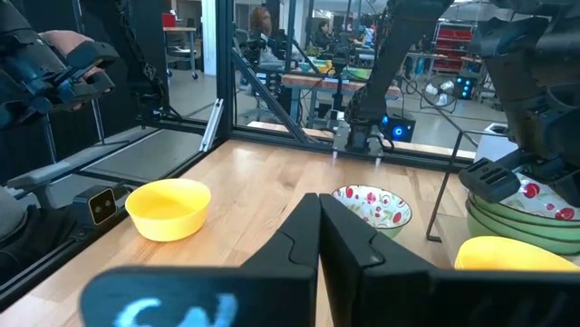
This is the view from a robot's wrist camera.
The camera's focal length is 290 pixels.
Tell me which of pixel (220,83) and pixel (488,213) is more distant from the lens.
pixel (220,83)
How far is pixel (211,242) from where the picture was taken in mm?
approx. 414 millimeters
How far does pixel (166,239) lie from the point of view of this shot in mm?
approx. 407 millimeters
